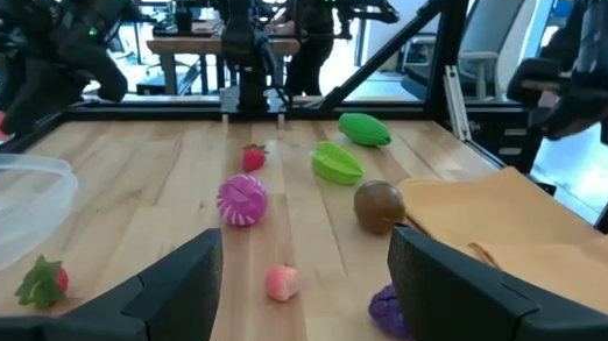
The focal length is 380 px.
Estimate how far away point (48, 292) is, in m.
0.29
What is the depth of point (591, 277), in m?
0.31
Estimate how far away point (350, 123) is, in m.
0.63
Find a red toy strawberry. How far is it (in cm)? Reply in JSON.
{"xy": [43, 289], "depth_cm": 29.3}
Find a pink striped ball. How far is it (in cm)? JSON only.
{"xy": [242, 192], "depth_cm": 39.4}
